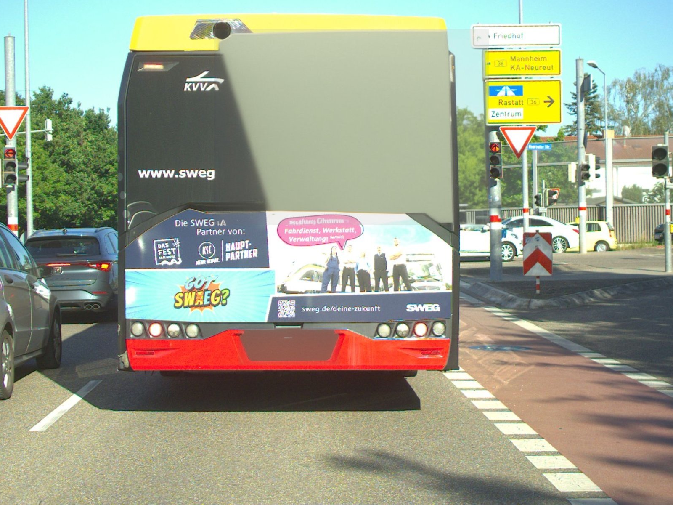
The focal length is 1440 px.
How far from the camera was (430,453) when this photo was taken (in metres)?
9.57

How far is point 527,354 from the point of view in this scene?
16407mm

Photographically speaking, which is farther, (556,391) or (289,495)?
(556,391)

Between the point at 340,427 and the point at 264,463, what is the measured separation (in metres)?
1.67

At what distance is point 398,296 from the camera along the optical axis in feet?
34.7

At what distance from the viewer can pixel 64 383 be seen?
13.6 meters

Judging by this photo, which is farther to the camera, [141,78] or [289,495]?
[141,78]

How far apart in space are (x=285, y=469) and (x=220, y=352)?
1.89 metres

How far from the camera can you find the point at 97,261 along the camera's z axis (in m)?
20.9

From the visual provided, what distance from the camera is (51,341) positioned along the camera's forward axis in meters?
14.0

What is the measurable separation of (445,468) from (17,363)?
4.82 metres

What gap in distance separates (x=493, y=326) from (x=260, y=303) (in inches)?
398

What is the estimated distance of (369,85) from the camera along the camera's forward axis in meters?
10.5

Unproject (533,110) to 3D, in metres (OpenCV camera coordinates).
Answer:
(4.39, -3.13, 32.16)

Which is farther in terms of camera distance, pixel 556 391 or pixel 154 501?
pixel 556 391

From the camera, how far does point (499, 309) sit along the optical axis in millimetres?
23810

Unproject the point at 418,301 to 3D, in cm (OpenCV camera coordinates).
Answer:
(60, 35, 1060)

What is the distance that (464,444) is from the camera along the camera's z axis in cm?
995

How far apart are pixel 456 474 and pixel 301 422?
7.83ft

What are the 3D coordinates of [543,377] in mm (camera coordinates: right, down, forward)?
(2009, 1207, 14022)

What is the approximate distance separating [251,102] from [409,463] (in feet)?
9.68

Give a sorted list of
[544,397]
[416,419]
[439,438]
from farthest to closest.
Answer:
[544,397] > [416,419] > [439,438]

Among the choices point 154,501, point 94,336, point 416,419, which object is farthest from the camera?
point 94,336
